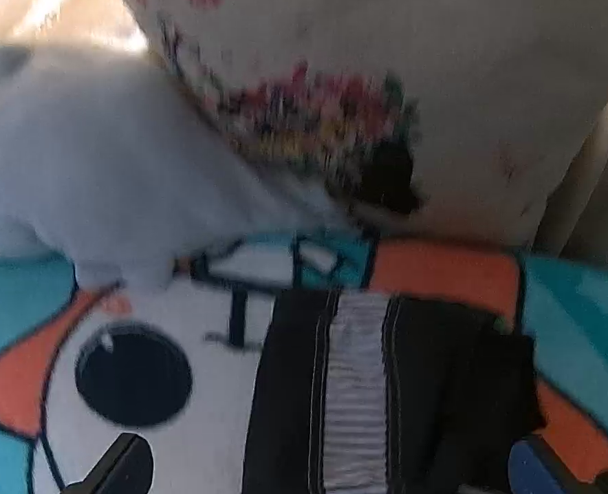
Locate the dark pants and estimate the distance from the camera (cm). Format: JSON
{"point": [384, 402], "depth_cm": 21.4}
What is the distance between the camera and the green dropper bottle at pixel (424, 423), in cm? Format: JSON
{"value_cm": null}
